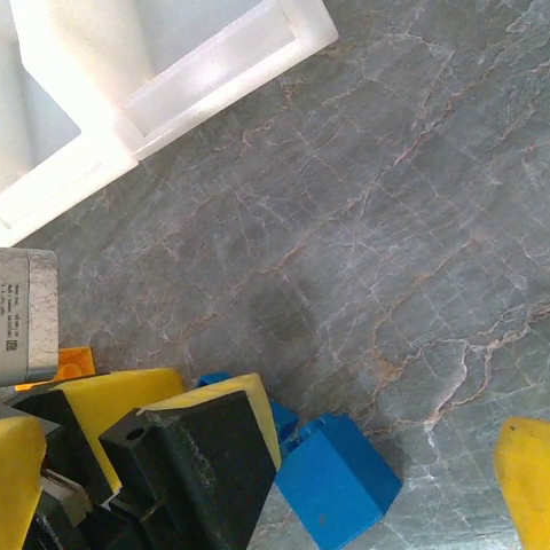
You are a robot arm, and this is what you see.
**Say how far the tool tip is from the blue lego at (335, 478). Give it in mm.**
93 mm

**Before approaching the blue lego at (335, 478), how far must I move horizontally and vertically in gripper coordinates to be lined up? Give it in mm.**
right 25 mm; down 74 mm

